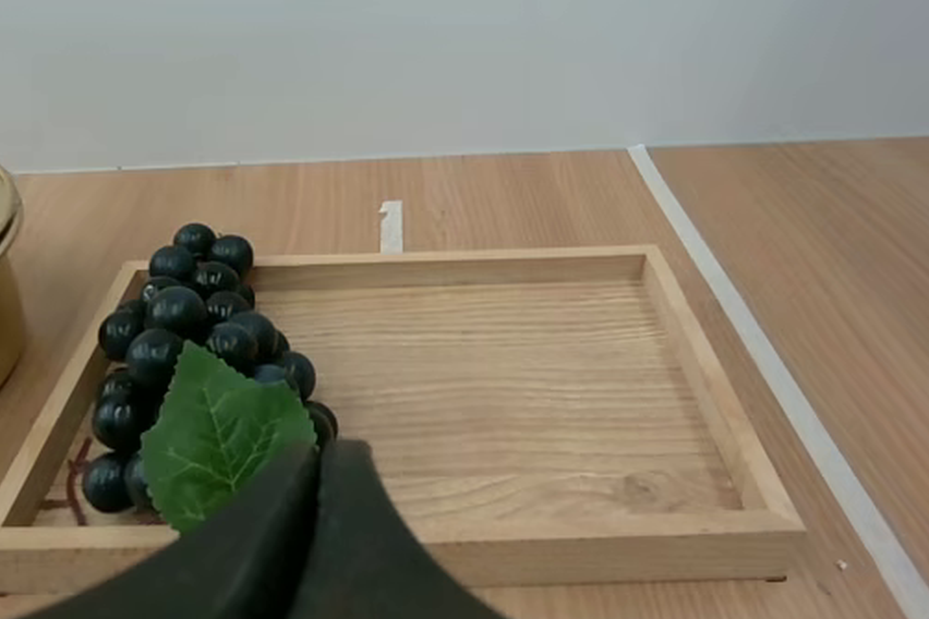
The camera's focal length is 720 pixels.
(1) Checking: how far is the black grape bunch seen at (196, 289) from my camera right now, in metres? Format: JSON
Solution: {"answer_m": 0.303}
